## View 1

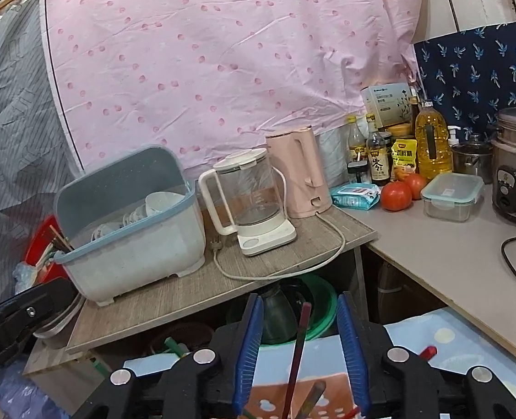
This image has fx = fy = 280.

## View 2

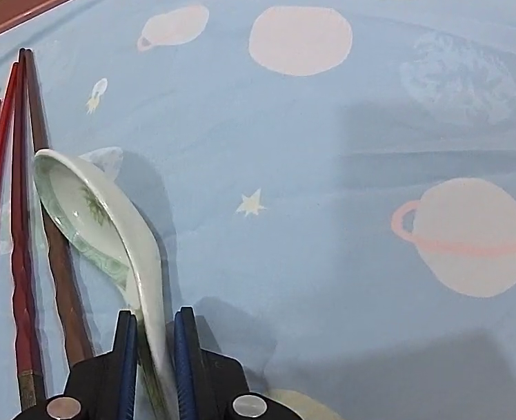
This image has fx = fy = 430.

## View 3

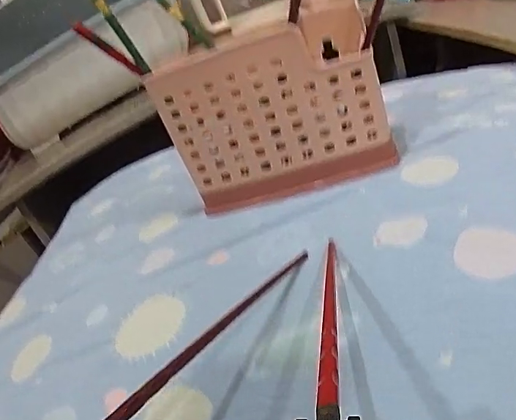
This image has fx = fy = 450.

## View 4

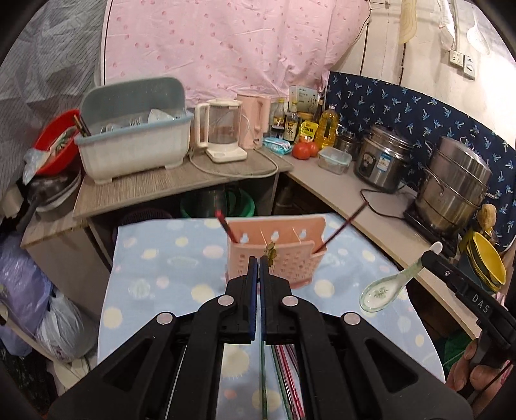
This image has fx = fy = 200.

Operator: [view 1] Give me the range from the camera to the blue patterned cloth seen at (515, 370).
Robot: 22.3 centimetres
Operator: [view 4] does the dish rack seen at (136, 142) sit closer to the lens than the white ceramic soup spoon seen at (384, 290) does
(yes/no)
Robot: No
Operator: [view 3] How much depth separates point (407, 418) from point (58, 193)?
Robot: 61.5 centimetres
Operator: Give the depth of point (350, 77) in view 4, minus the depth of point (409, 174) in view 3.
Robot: 56.8 centimetres
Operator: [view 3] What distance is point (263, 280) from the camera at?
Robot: 31.8 centimetres
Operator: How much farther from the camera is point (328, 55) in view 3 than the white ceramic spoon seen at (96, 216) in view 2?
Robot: 25.6 centimetres
